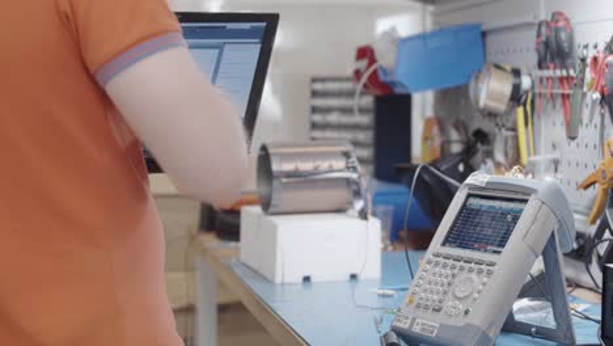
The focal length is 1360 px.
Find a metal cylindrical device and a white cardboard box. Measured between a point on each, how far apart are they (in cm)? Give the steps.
Metal cylindrical device: at (309, 178), depth ≈ 325.1 cm
White cardboard box: at (311, 247), depth ≈ 312.7 cm
Gap in the image plane ≈ 15.6 cm
Depth gap = 325.1 - 312.7 = 12.4 cm
Distance = √(gap in the image plane² + depth gap²) = √(15.6² + 12.4²) = 19.9 cm
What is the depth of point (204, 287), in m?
3.796
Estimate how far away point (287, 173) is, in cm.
324.5
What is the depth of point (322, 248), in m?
3.129
